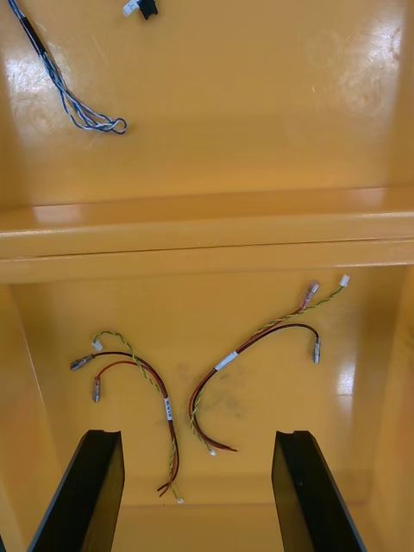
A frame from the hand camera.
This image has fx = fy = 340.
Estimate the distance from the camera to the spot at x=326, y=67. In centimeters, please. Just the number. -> 20.6
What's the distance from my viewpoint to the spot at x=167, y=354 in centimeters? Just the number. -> 27.9
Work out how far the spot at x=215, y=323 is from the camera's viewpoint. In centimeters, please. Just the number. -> 26.8
